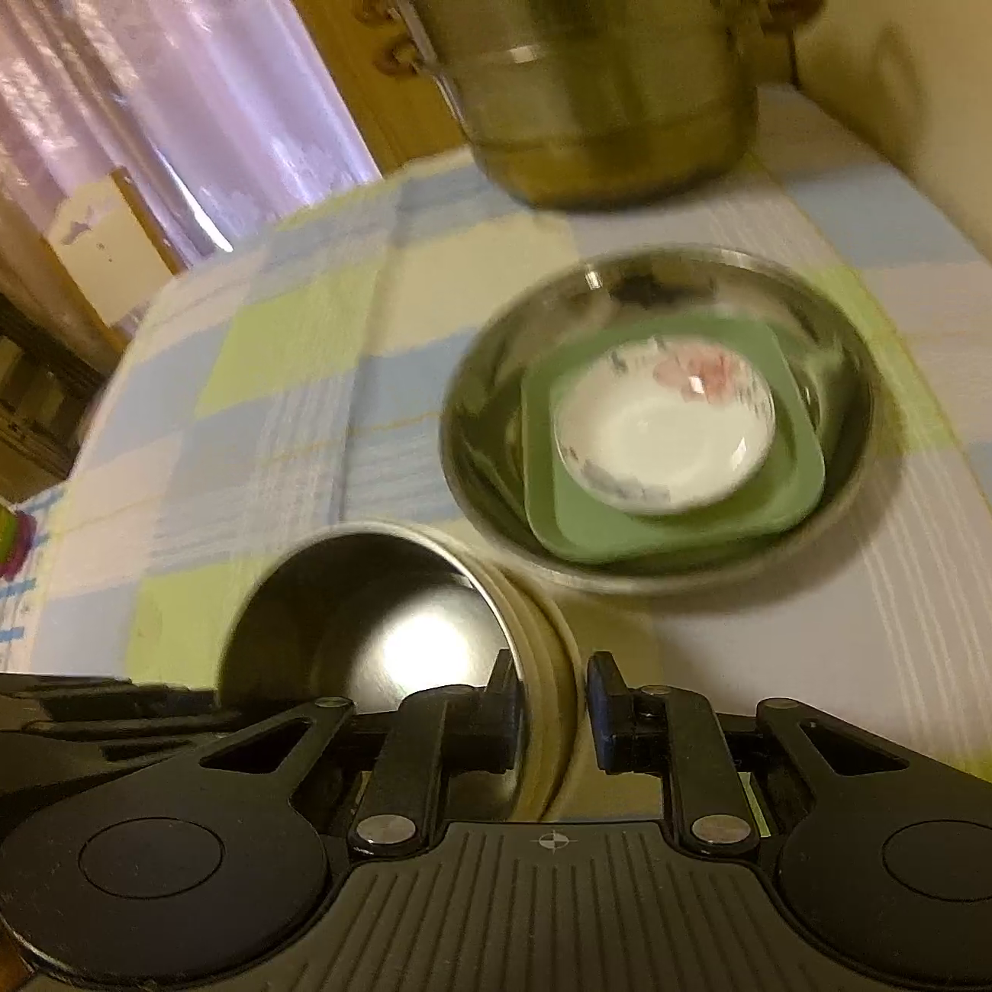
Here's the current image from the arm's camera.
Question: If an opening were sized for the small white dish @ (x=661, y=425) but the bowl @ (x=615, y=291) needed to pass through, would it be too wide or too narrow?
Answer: Too narrow.

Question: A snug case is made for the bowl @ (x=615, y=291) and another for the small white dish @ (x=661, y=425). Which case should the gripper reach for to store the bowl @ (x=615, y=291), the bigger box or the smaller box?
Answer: The bigger box.

